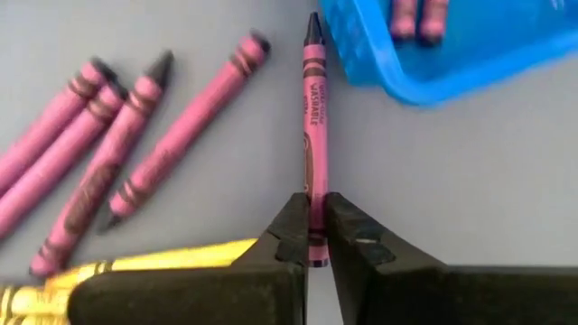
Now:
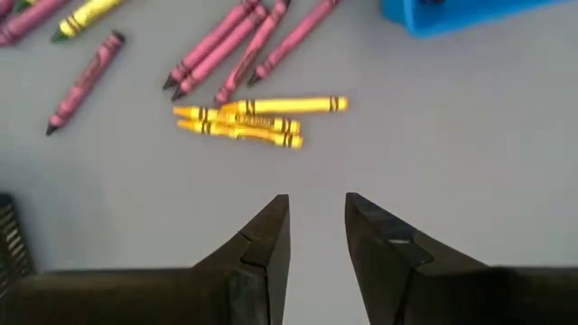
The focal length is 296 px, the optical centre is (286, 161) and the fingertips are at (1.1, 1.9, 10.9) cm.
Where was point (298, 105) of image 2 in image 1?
[195, 257]
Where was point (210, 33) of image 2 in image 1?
[16, 147]
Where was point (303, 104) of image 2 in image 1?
[206, 257]
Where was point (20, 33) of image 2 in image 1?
out of view
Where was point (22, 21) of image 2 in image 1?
out of view
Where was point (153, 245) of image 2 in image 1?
out of view
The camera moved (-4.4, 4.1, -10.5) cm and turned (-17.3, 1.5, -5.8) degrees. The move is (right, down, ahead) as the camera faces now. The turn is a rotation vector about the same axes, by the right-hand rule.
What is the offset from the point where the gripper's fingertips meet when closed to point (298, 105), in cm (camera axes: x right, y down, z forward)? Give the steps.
Same point in image 1: (195, 257)
Lens distortion: small
With the camera's turn undone = (195, 257) rotated by (17.3, -1.5, 5.8) degrees = (186, 155)
Disparity in x = 186 − 298 = -112 px
Pixels from centre = 186 − 286 = -100 px
Depth = (focal length × move right − pixels from centre × move ahead) / disparity = (296 × (-4.4) − (-100) × (-10.5)) / (-112) = (-1302.4 − 1050) / (-112) = -2352.4 / (-112) = 21.0 cm
Right of the camera = (x − centre x) × depth / focal length = (298 − 286) × 21.0 / 296 = 0.9 cm
Down from the camera = (y − centre y) × depth / focal length = (105 − 161) × 21.0 / 296 = -4.0 cm
From the fingertips = (right, down, depth) − fingertips = (0.9, -4.0, 21.0) − (1.1, 1.9, 10.9) = (-0.2, -5.9, 10.1) cm
Between the fingers? no
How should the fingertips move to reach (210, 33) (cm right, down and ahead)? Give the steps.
Same point in image 1: (16, 147)
Lens distortion: small
With the camera's turn undone = (16, 147) rotated by (17.3, -1.5, 5.8) degrees = (-13, 20)
Disparity in x = -13 − 210 = -223 px
Pixels from centre = -13 − 286 = -299 px
Depth = (focal length × move right − pixels from centre × move ahead) / disparity = (296 × (-4.4) − (-299) × (-10.5)) / (-223) = (-1302.4 − 3139.5) / (-223) = -4441.9 / (-223) = 19.9 cm
Right of the camera = (x − centre x) × depth / focal length = (210 − 286) × 19.9 / 296 = -5.1 cm
Down from the camera = (y − centre y) × depth / focal length = (33 − 161) × 19.9 / 296 = -8.6 cm
From the fingertips = (right, down, depth) − fingertips = (-5.1, -8.6, 19.9) − (1.1, 1.9, 10.9) = (-6.2, -10.5, 9.0) cm
Between the fingers? no
